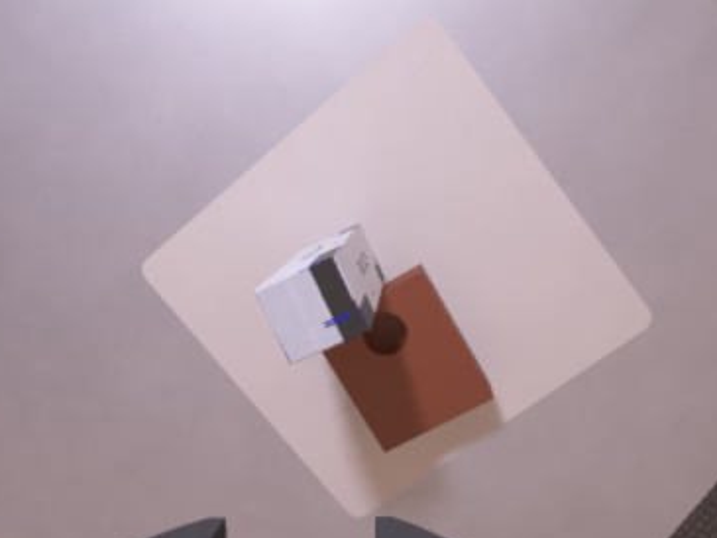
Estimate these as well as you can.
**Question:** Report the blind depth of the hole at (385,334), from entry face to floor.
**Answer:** Roughly 2.2 centimeters.

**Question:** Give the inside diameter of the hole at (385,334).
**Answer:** Roughly 3.0 centimeters.

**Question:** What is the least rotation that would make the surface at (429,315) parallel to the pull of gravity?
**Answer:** Roughly 89 deg.

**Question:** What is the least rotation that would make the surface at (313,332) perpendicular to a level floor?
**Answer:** Roughly 90 deg.

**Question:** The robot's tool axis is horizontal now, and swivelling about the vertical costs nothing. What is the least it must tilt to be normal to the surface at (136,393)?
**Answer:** Roughly 90 deg.

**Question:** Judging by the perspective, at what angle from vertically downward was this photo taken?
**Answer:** Roughly 11 deg.

